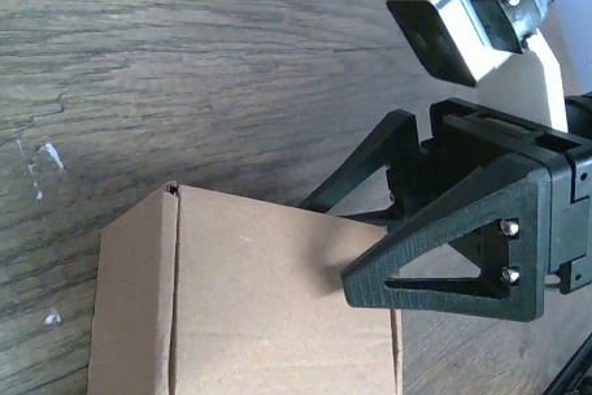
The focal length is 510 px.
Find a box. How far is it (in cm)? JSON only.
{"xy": [247, 390], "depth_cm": 16.7}
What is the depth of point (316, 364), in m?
0.19
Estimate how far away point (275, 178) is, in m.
0.28
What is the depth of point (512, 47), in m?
0.19
